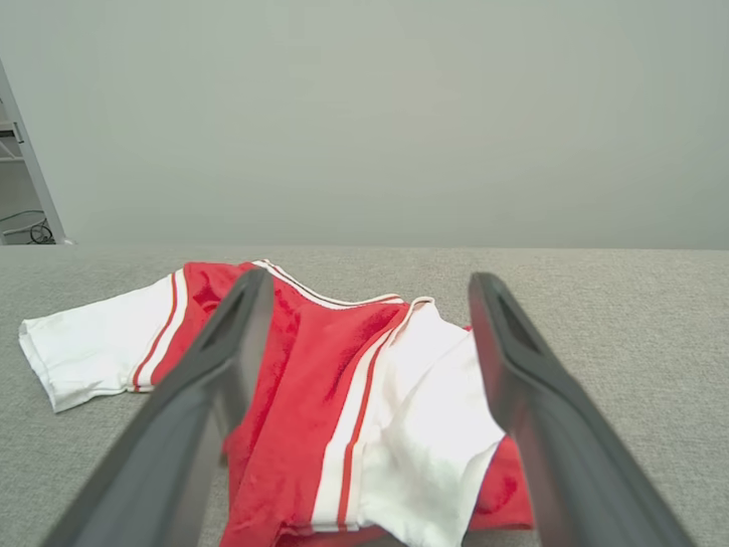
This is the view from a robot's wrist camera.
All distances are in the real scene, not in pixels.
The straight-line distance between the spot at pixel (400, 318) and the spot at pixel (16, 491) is 9.3 inches.
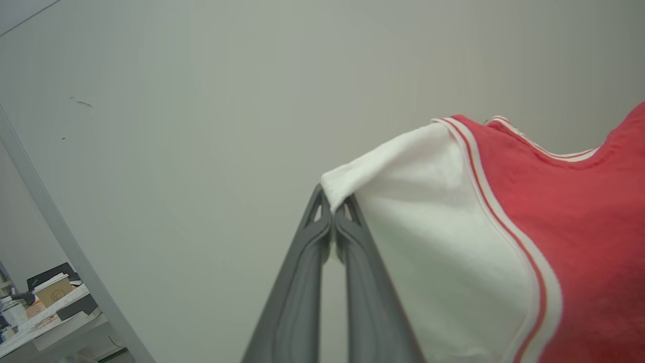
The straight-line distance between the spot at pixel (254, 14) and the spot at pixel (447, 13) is 10.6 inches.
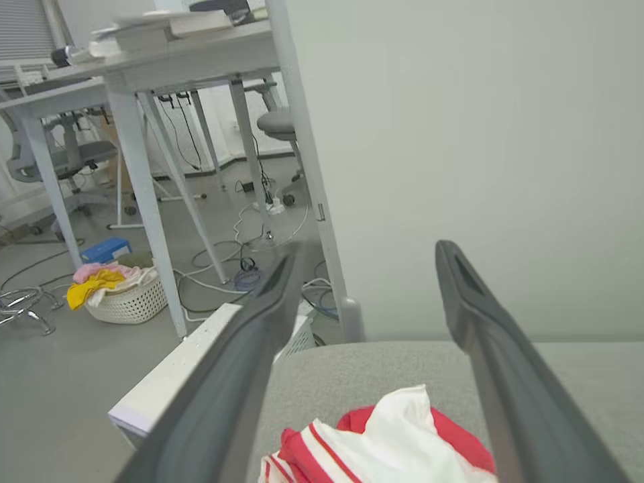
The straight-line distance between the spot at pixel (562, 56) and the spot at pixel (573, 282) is 13.9 inches.
